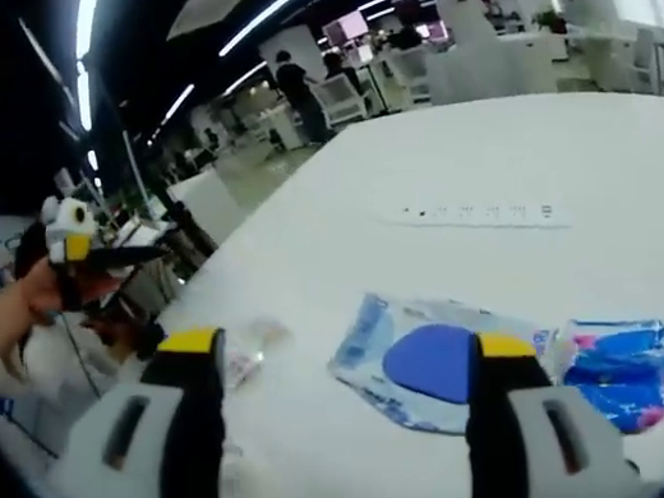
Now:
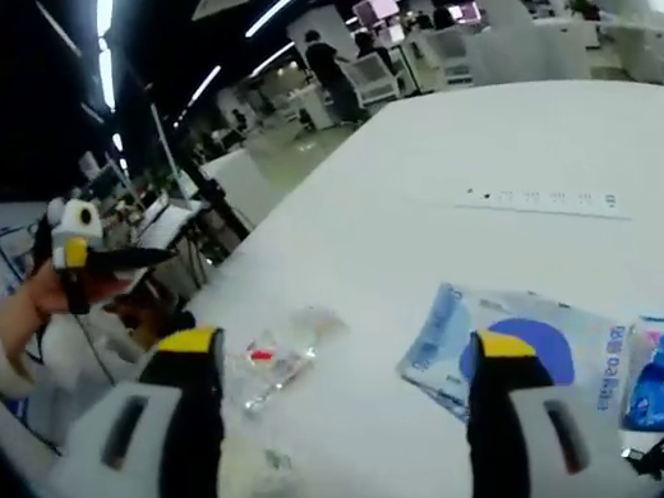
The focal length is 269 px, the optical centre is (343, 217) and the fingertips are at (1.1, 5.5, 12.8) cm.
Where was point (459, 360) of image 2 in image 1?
[382, 362]
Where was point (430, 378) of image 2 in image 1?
[357, 378]
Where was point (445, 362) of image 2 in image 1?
[370, 363]
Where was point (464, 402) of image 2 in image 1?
[385, 399]
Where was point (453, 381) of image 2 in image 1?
[377, 380]
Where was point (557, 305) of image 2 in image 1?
[478, 312]
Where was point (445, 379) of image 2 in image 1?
[369, 379]
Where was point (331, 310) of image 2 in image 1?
[278, 319]
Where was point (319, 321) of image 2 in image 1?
[268, 329]
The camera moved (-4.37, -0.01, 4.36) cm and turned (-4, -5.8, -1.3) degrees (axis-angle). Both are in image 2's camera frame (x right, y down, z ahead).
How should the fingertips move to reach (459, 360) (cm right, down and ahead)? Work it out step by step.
Same point in image 1: (382, 362)
Lens distortion: too large to triangulate
Depth ≈ 20.5 cm
Right of the camera ≈ 10.6 cm
Down from the camera ≈ 13.2 cm
From the fingertips = (right, down, depth) − fingertips = (10.6, 13.2, 20.5) − (1.1, 5.5, 12.8) = (9.5, 7.7, 7.7) cm
Between the fingers? no
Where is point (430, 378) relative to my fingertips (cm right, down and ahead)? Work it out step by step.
Same point in image 1: (357, 378)
Lens distortion: too large to triangulate
Depth ≈ 20.3 cm
Right of the camera ≈ 8.0 cm
Down from the camera ≈ 14.7 cm
From the fingertips = (right, down, depth) − fingertips = (8.0, 14.7, 20.3) − (1.1, 5.5, 12.8) = (6.9, 9.2, 7.5) cm
Between the fingers? no
